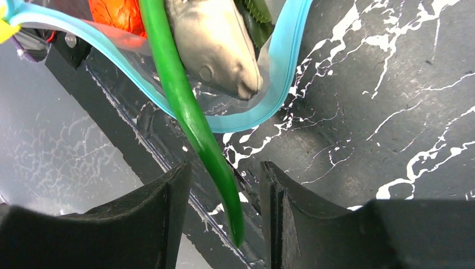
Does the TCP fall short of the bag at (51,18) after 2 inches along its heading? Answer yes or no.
no
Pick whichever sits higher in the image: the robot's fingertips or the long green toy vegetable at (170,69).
the long green toy vegetable at (170,69)
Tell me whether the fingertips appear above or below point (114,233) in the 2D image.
above
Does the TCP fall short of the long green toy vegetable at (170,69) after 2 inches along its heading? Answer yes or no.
no
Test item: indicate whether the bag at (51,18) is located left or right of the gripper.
left
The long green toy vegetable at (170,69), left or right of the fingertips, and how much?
left 0.026 metres
